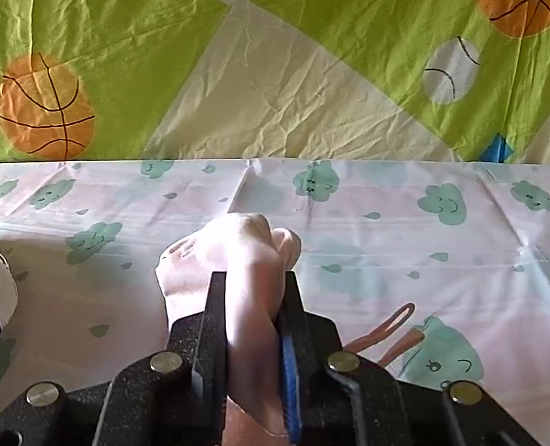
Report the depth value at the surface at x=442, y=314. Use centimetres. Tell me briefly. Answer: It's about 22.5 cm away.
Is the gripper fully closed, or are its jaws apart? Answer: The jaws of the gripper are apart, with pale pink fabric between them.
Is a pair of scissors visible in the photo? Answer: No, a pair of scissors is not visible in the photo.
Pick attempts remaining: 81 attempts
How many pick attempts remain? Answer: There are 81 pick attempts remaining.
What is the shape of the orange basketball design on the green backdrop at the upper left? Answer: The orange basketball design is round.
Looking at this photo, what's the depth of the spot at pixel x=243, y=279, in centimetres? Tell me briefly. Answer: Estimated at 10.0 cm.
